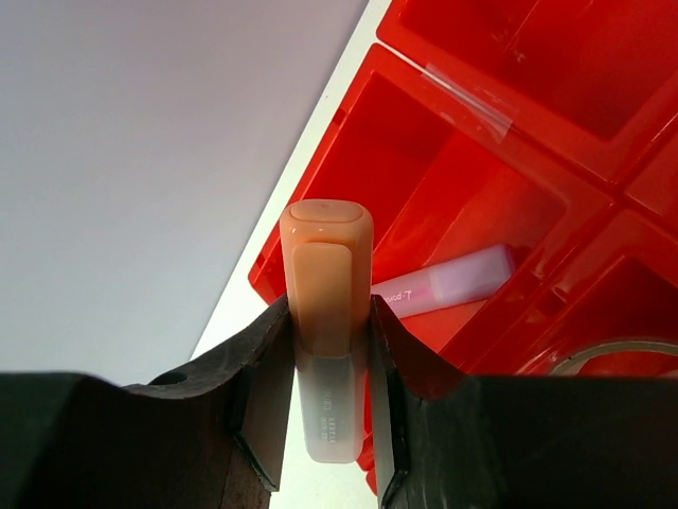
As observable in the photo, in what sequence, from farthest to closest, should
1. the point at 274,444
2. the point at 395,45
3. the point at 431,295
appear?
the point at 431,295
the point at 395,45
the point at 274,444

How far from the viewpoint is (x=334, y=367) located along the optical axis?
12.7 cm

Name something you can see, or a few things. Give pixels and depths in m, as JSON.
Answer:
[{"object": "pink highlighter", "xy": [445, 288], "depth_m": 0.217}, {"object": "orange highlighter", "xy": [326, 249], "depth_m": 0.101}, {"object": "red bins", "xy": [478, 190], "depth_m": 0.225}]

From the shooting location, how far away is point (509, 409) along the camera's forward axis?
0.032 meters

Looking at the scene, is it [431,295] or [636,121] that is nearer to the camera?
[636,121]

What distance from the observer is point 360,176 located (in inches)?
8.61

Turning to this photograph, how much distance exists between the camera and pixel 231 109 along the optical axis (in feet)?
0.960

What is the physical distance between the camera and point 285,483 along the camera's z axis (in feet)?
1.065

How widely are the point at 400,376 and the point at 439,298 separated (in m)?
0.148

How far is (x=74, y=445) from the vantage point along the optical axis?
35 mm

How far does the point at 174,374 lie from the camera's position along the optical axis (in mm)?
78

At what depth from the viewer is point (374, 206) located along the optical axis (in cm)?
24.1

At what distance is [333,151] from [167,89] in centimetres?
13.6

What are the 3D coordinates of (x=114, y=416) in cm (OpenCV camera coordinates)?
(-2.3, 1.6, 4.1)

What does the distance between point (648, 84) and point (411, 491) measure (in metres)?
0.195

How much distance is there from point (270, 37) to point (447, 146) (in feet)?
0.464

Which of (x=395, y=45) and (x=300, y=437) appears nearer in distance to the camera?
(x=395, y=45)

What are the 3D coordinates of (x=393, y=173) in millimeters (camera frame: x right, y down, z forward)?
(25, -43, 229)
